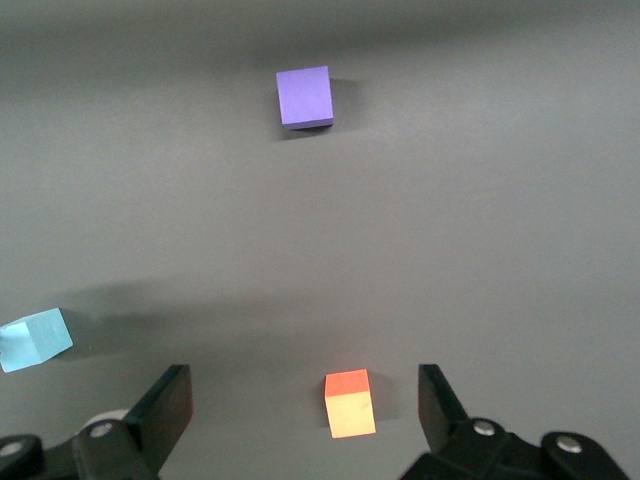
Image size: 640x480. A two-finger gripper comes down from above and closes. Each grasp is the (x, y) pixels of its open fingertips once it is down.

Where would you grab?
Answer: [[322, 406], [378, 398]]

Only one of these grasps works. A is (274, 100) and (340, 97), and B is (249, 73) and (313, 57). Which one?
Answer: A

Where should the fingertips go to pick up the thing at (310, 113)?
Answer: [[274, 106], [339, 97]]

